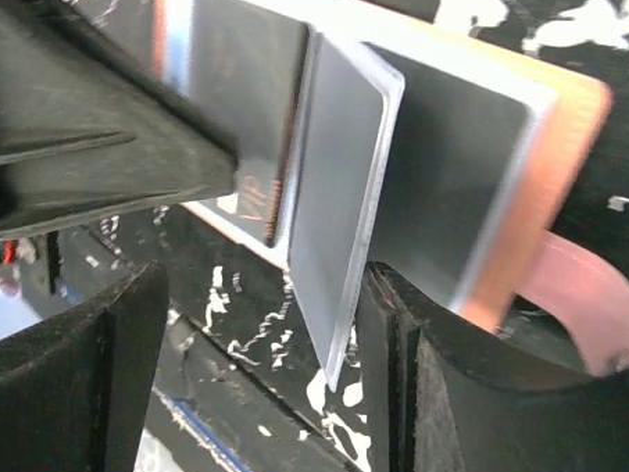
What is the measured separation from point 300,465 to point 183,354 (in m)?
0.086

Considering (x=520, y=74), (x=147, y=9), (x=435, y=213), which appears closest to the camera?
(x=520, y=74)

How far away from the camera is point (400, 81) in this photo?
11.6 cm

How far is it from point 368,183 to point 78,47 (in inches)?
3.93

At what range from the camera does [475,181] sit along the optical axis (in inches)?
5.85

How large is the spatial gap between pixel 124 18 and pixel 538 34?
171 millimetres

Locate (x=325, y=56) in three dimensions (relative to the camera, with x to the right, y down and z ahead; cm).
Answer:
(0.3, -5.2, 15.6)

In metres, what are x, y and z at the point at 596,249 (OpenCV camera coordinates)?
(0.072, 0.003, 0.143)

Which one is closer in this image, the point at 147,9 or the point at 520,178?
the point at 520,178

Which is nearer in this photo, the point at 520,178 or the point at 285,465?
the point at 520,178

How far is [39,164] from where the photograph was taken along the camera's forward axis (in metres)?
0.158

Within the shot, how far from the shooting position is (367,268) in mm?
138

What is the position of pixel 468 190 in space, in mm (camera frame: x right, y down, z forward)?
(42, -12, 151)

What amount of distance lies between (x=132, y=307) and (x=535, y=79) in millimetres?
108

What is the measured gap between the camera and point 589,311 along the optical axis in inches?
5.70

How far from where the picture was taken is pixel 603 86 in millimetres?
128

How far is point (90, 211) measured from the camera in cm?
16.5

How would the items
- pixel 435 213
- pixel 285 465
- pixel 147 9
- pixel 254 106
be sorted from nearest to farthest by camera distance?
pixel 435 213
pixel 254 106
pixel 147 9
pixel 285 465

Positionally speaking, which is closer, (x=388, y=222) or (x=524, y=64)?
(x=524, y=64)

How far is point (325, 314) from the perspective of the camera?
158 millimetres

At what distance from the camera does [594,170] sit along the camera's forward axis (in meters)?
0.137

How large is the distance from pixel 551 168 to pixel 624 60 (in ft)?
0.094

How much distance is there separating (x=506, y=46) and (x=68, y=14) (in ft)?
0.416
